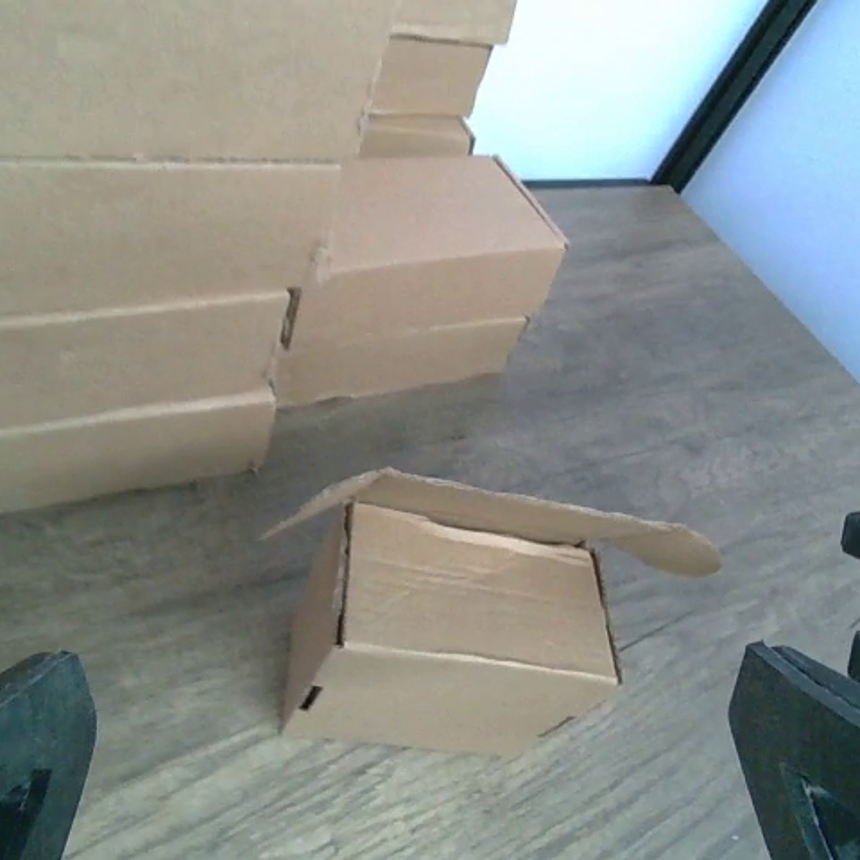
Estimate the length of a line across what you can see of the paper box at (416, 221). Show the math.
Real size ≈ 10.5 cm
Opposite edges: (407, 160), (432, 326)
Apparent size = sqrt((432 - 407)^2 + (326 - 160)^2) = 168 px
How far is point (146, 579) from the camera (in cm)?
33.1
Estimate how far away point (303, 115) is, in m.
0.23
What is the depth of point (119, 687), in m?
0.30
